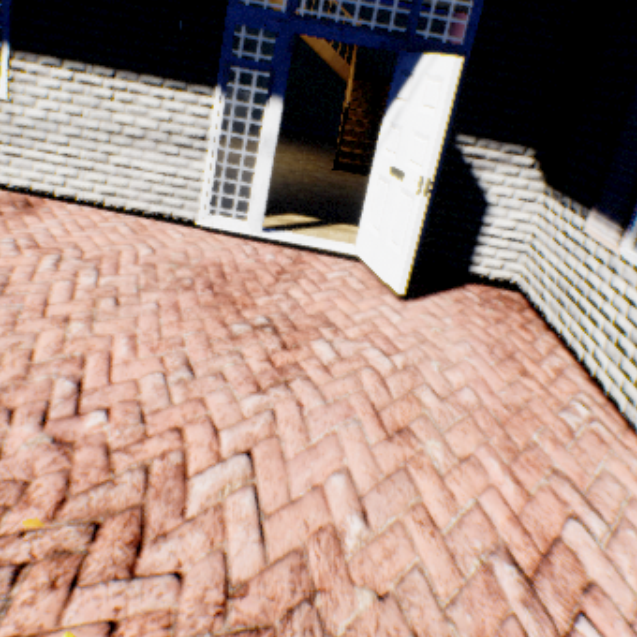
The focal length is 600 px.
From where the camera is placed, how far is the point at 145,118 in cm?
620

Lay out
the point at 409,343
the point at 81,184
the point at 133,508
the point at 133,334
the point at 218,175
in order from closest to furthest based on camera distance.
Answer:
1. the point at 133,508
2. the point at 133,334
3. the point at 409,343
4. the point at 81,184
5. the point at 218,175

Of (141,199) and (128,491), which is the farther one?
(141,199)

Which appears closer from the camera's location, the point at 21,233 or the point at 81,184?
the point at 21,233

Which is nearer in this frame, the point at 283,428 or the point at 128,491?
the point at 128,491

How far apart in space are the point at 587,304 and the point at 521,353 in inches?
26.8

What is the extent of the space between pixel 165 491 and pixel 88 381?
1.02 meters

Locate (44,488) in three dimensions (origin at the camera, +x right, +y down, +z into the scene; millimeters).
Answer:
(-1218, 727, 2733)

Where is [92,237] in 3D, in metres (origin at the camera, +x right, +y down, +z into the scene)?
(-2.24, -0.83, 5.79)

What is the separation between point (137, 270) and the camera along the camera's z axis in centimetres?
524

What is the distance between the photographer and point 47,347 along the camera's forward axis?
3776 mm

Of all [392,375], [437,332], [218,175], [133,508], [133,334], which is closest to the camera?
[133,508]

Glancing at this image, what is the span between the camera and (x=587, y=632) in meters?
2.72

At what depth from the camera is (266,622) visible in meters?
2.40

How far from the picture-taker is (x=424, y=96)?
5.37 metres

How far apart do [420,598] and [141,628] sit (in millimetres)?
1125

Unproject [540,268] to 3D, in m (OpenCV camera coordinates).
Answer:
(2.28, -0.55, 6.25)

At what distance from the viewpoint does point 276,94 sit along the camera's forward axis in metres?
6.04

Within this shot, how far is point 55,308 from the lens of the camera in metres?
4.27

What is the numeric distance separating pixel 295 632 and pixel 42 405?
177cm

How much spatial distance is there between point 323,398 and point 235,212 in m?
3.97

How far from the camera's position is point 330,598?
2.57 metres

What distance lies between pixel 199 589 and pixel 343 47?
14876mm
